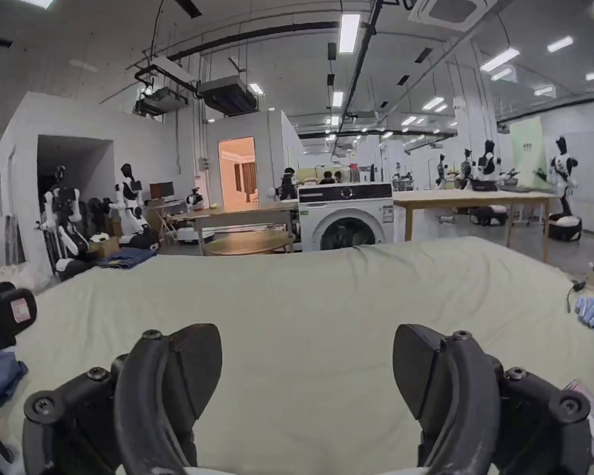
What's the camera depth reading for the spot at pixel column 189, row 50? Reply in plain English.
Depth: 296 cm.
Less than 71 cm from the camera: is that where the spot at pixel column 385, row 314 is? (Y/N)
Y
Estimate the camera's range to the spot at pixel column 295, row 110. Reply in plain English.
It's about 773 cm away.
